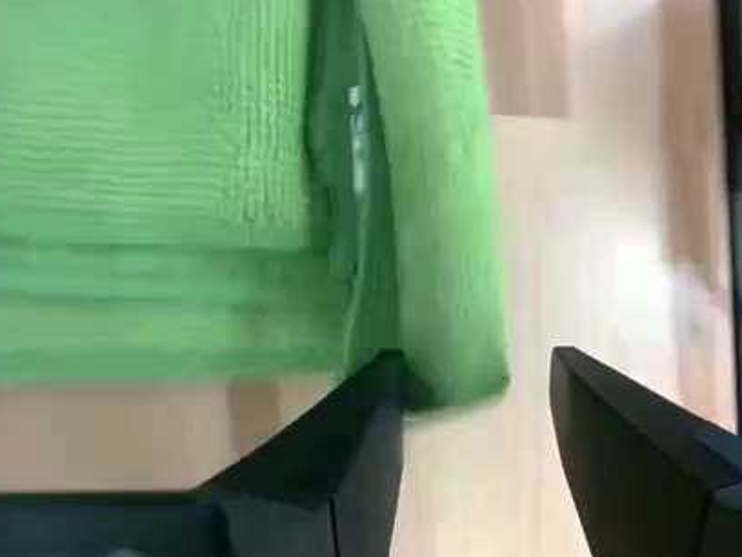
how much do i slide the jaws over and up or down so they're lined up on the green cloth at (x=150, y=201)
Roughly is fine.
Left by 6 cm, up by 3 cm

